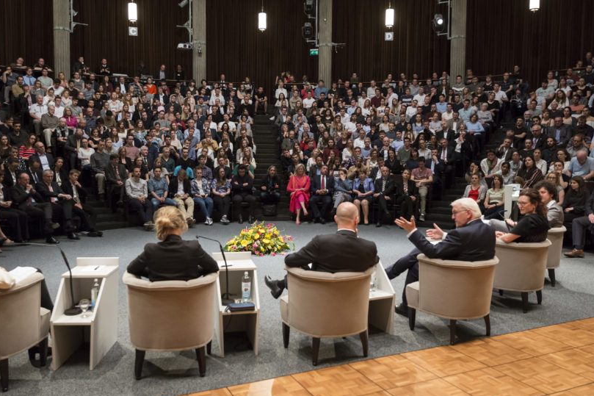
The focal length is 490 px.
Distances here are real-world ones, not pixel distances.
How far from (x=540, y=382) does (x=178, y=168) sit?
7.44 m

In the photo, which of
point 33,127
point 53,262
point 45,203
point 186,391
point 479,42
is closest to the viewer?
point 186,391

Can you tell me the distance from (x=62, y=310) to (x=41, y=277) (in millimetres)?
357

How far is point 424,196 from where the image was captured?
9.47 m

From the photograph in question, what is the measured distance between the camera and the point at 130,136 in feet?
31.8

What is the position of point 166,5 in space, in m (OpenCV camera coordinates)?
(-4.16, -6.13, 15.39)

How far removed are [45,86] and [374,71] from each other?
9.95 m

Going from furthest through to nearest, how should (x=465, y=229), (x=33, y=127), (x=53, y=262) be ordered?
(x=33, y=127) → (x=53, y=262) → (x=465, y=229)

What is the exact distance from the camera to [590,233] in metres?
7.06

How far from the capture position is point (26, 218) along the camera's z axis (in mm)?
7100

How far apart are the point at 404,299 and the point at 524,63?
40.4 feet

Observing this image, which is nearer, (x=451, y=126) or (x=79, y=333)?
(x=79, y=333)

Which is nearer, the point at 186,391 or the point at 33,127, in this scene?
the point at 186,391

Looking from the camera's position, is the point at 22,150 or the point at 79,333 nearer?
the point at 79,333

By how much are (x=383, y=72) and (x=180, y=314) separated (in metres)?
14.5

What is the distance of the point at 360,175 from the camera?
9.66 m

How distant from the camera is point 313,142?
1109cm

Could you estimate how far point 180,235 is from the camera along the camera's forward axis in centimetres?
311

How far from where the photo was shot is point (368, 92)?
13.8m

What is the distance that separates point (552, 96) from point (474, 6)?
5.44 m

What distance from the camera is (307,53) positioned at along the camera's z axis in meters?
16.5

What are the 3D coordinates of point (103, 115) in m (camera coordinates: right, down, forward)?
(-4.14, -1.75, 10.35)

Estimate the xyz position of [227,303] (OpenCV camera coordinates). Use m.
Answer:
(-0.53, 0.80, 3.79)
